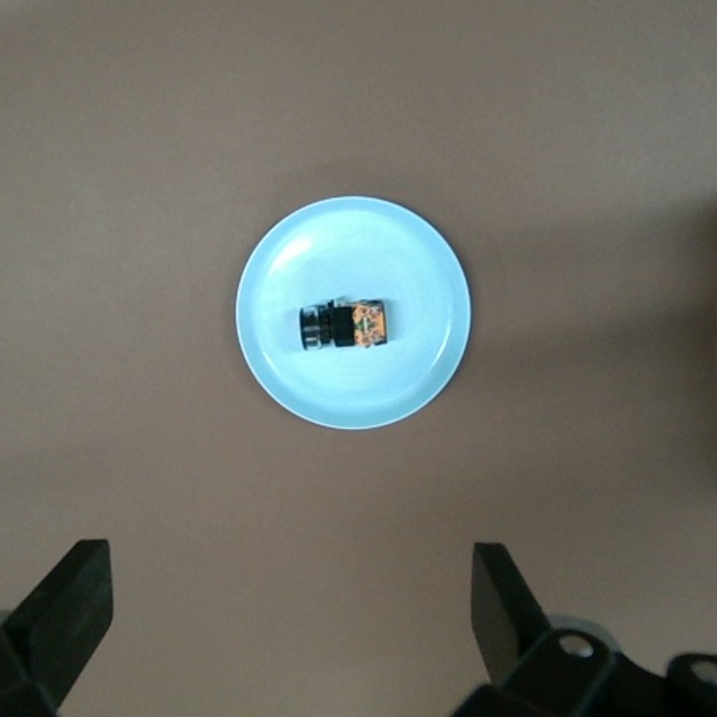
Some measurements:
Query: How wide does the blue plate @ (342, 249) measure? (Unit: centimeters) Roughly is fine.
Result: 19
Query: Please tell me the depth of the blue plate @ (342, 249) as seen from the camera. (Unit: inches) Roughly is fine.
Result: 19
